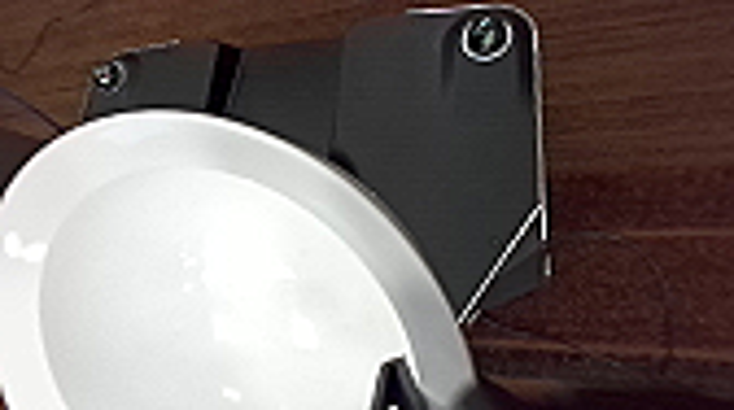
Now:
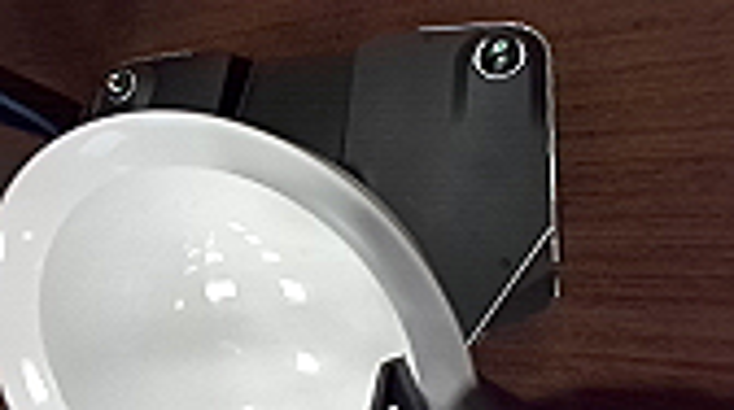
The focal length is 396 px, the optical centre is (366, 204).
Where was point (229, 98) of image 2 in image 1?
[219, 87]
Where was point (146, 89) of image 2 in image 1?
[136, 80]
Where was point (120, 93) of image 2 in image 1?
[110, 85]
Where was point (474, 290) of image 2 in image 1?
[462, 272]
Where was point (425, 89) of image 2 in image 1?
[413, 74]
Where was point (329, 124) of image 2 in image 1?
[320, 111]
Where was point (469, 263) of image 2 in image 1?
[459, 246]
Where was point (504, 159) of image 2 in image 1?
[492, 142]
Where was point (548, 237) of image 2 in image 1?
[535, 219]
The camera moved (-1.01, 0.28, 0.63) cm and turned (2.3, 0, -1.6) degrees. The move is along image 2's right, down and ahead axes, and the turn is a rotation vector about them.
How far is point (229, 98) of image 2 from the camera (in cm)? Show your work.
Match in image 1: (219, 87)
Lens distortion: small
Without the rotation = (219, 87) rotated by (-2.3, 0, 1.6) degrees = (224, 100)
Disparity in x = 224 - 229 = -5 px, too small to triangulate
Estimated depth ≈ 56.6 cm
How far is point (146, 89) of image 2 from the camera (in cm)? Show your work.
Match in image 1: (136, 80)
Lens distortion: small
Without the rotation = (136, 80) rotated by (-2.3, 0, 1.6) degrees = (142, 91)
Disparity in x = 142 - 146 = -4 px, too small to triangulate
Estimated depth ≈ 59.2 cm
